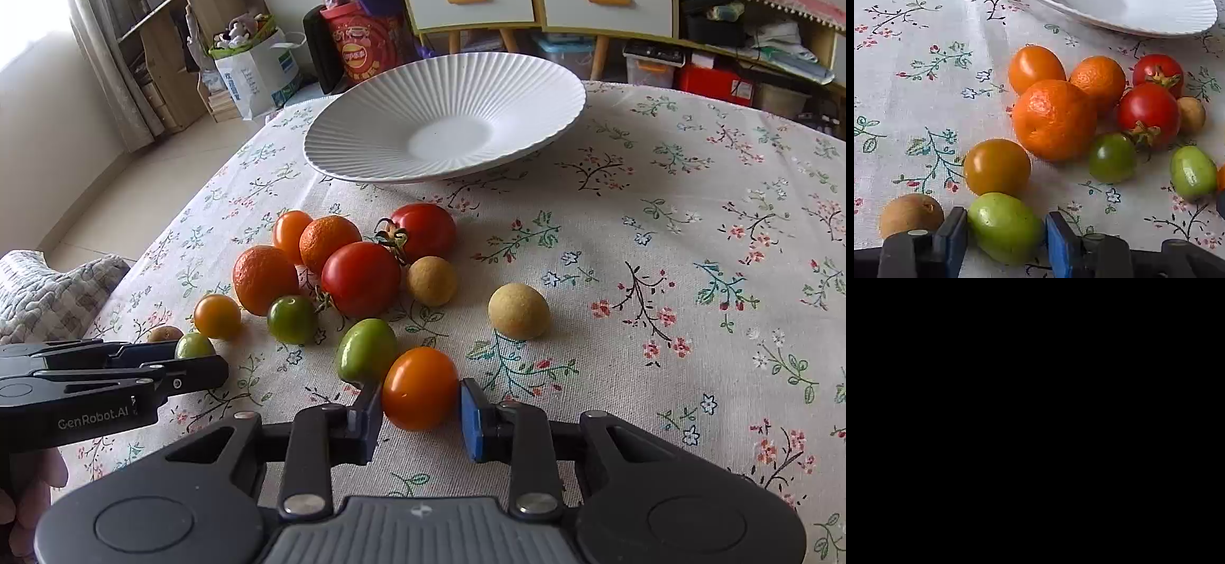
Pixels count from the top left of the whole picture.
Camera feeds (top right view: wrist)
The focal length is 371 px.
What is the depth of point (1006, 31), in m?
0.263
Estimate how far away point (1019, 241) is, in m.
0.139
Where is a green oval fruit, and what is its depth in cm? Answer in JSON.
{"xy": [1005, 228], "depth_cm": 13.9}
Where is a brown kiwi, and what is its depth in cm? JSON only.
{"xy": [910, 216], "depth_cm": 14.2}
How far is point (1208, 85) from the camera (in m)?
0.263
